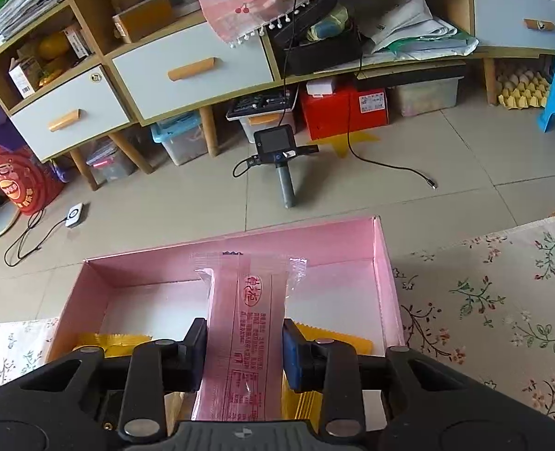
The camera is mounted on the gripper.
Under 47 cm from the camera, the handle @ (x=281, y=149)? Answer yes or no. No.
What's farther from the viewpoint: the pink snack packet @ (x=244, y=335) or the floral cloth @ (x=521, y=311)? floral cloth
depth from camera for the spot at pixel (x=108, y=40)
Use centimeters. 71.0
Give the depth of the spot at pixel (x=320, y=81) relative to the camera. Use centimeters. 83.3
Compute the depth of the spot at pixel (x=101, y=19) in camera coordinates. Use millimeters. 680
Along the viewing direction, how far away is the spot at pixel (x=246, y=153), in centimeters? 96.0
